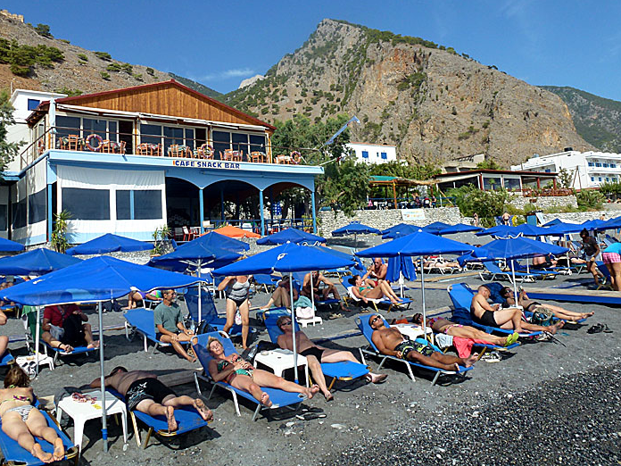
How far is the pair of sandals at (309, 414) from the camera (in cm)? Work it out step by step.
Edges: (296, 414), (326, 414)
Physical span ≈ 32.3 cm
Span in pixels = 326 - 296 = 30 px
Focal length ≈ 460 px
Depth = focal length · physical span / span in pixels = 460 · 32.3 / 30 = 495.3 cm
